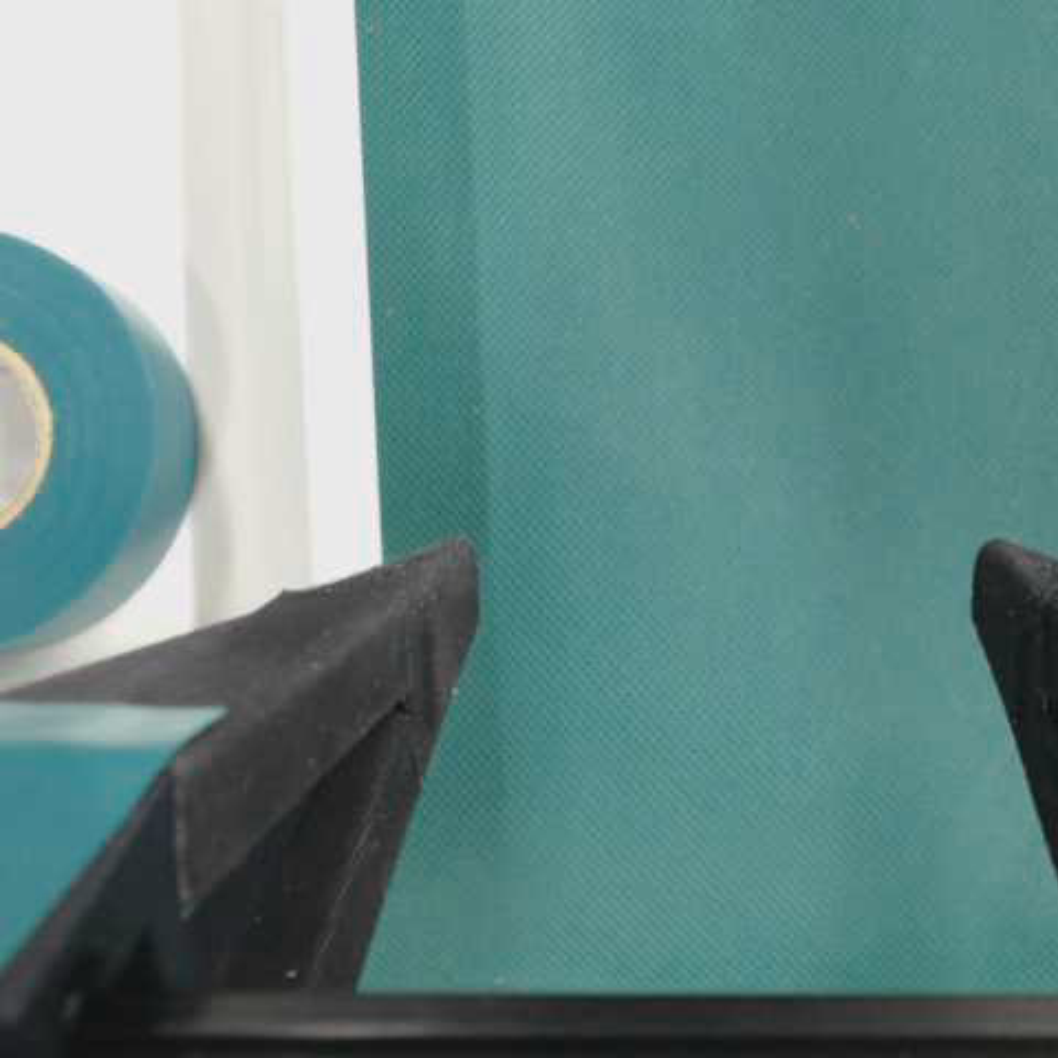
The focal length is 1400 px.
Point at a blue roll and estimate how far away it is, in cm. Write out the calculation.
Location: (95, 395)
Opposite edges: (99, 285), (99, 618)
Apparent size = 618 - 285 = 333 px
True size ~ 5.4 cm
Distance from the camera = focal length * true size / apparent size = 1400 * 5.4 / 333 = 22.7 cm
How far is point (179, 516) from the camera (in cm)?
24.0
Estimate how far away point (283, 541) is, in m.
0.241
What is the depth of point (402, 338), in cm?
24.5
